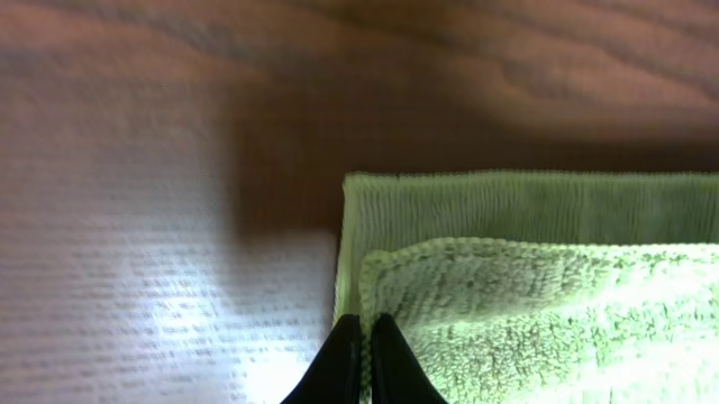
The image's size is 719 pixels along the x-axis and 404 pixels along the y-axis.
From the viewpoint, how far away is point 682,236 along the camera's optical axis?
0.14 m

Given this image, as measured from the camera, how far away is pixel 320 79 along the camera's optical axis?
0.12m

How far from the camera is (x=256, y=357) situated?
0.416 feet

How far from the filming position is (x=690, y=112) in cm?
14.9

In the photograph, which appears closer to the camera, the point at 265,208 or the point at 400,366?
the point at 400,366

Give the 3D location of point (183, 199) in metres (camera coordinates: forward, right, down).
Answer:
(0.113, -0.056, -0.001)

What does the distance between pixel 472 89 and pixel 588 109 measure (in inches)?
1.94

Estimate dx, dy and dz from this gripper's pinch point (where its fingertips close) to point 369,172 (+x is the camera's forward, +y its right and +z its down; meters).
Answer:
(0.029, 0.003, -0.044)

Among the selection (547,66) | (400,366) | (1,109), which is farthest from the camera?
(547,66)

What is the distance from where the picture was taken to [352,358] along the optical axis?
2.77 inches

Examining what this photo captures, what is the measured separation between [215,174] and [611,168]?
14.9cm

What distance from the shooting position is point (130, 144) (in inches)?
4.23

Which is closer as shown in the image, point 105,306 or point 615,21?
point 105,306

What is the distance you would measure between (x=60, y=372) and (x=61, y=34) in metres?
0.10

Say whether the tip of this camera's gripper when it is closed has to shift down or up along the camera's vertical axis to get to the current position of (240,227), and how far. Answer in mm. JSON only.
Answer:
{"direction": "up", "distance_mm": 26}

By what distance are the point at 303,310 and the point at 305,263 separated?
0.056 feet

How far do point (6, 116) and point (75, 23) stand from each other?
0.03 metres

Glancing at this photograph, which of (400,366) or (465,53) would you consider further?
(465,53)

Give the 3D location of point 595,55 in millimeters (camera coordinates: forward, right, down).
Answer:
(135, 87, -55)

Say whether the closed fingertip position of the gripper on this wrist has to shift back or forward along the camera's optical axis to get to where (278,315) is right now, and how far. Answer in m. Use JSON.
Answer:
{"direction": "forward", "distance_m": 0.031}

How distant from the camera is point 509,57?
128 millimetres

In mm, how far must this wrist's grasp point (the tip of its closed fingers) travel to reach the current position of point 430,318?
34

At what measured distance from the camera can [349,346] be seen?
0.245 ft

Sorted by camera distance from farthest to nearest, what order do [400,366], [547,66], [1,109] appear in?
[547,66]
[1,109]
[400,366]

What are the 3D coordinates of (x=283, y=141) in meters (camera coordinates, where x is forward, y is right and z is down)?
(0.117, -0.025, -0.019)

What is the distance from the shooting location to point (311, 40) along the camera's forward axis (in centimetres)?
11.3
